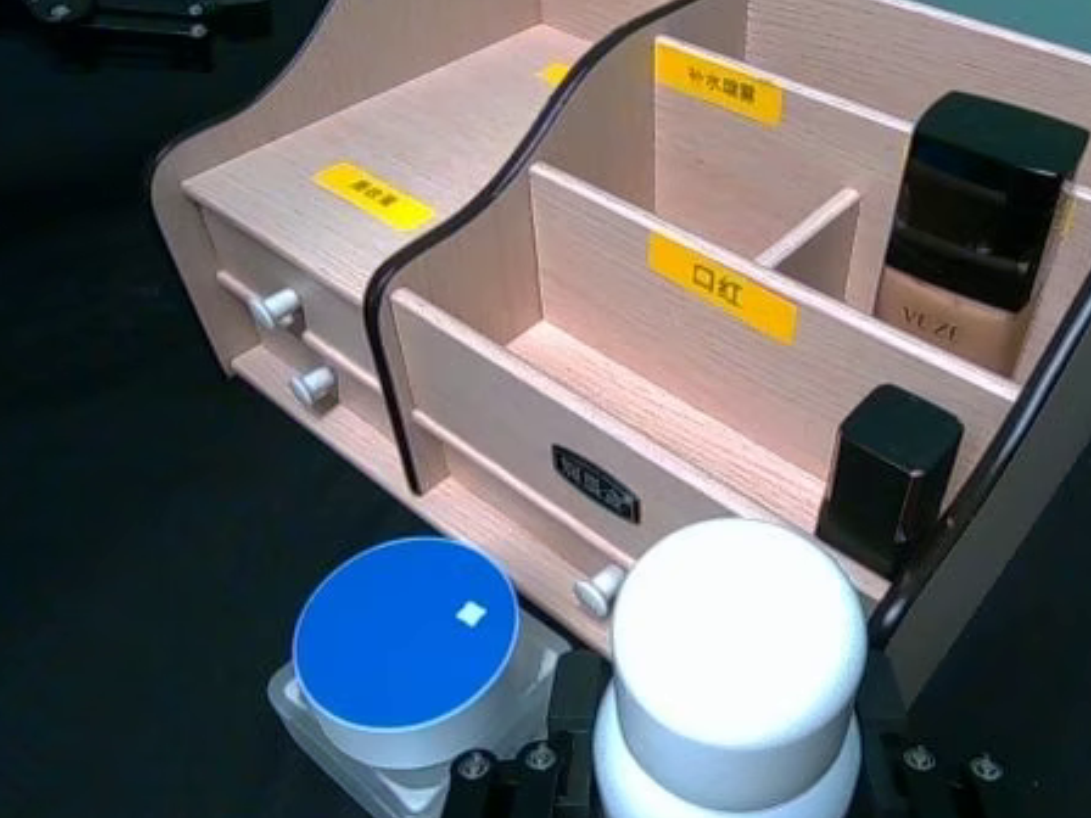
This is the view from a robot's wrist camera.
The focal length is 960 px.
**Question:** Looking at the blue lid, how wide is it? Round it. Say it as you would aloud.
**Answer:** two inches

**Question:** How far does the camera sit from the white cap @ column 741, row 641? Round it. Say it as you would aloud.
**Answer:** five inches

**Question:** would the white cap @ column 741, row 641 be more than 3 inches across
**Answer:** no

**Question:** Quick check: how far is the white cap @ column 741, row 641 from the blue lid @ column 405, row 634? Round it. Say it as you would aloud.
**Answer:** five inches

